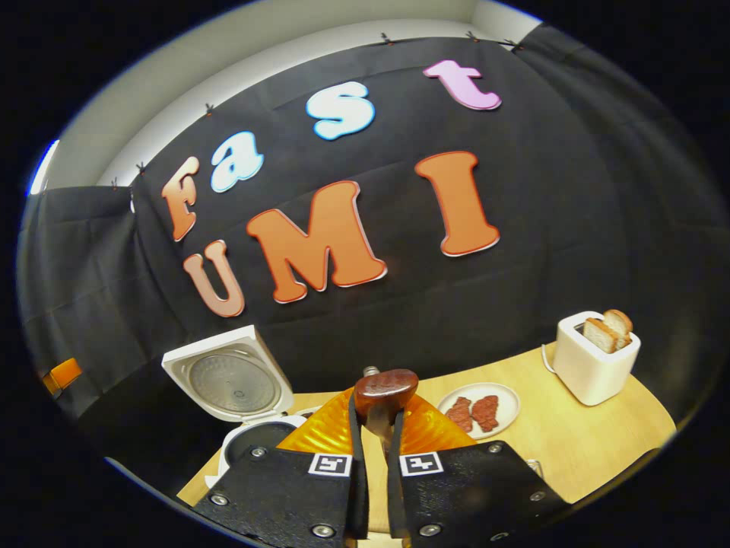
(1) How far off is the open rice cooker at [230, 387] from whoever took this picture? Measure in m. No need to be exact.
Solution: About 0.37 m.
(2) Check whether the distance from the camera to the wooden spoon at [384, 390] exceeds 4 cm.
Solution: Yes.
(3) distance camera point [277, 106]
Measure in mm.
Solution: About 555 mm.
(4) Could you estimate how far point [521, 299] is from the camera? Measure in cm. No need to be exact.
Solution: About 57 cm.
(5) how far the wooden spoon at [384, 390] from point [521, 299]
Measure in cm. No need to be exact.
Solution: About 63 cm.
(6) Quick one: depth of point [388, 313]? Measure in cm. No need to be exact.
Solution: About 66 cm.
